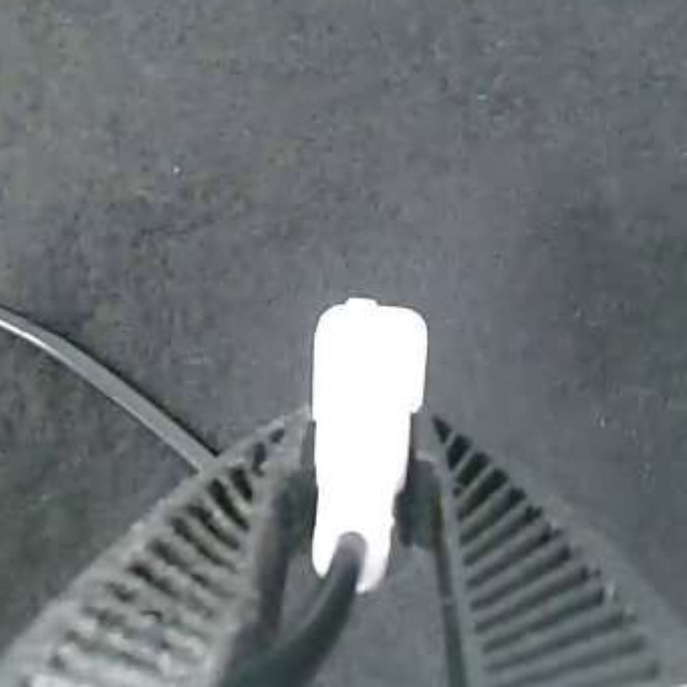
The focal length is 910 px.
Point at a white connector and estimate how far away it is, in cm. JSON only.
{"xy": [369, 347], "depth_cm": 12.6}
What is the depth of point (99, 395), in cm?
19.9
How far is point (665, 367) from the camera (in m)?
0.187
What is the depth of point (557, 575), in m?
0.096
